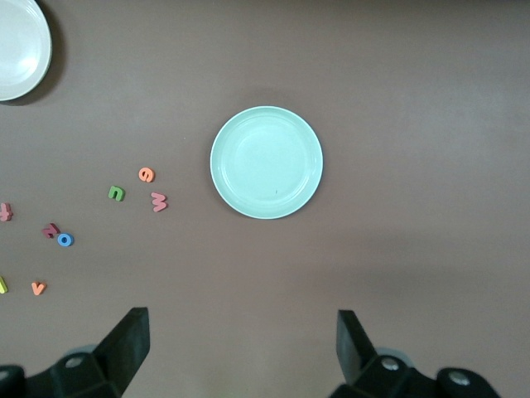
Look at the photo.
Is the target, the blue plate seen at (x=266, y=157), left or right of where the fingers are?
[A] right [B] left
Answer: [A] right
In gripper-forward terms, how far away is the blue plate from the tips?
[A] 828 mm [B] 1578 mm [C] 435 mm
Answer: [C] 435 mm
Find how much the blue plate is above or below the end effector axis, per the wrist camera.
[A] down 87 mm [B] up 87 mm
Answer: [B] up 87 mm
